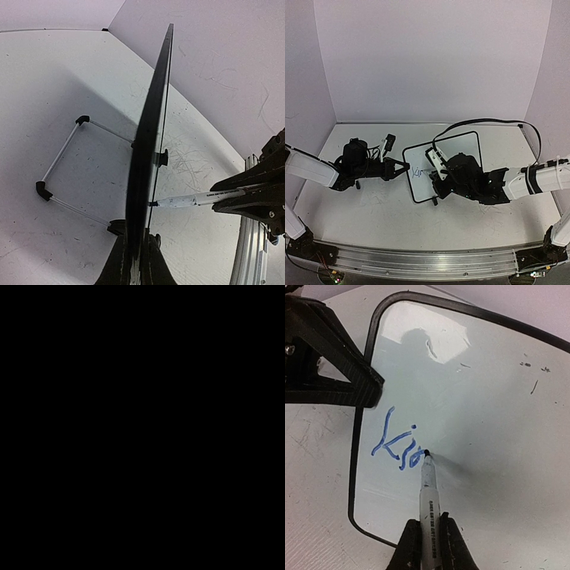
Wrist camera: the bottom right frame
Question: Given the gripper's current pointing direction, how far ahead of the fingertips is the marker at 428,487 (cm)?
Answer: About 1.7 cm, forward only.

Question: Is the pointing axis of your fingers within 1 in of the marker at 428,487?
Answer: Yep.

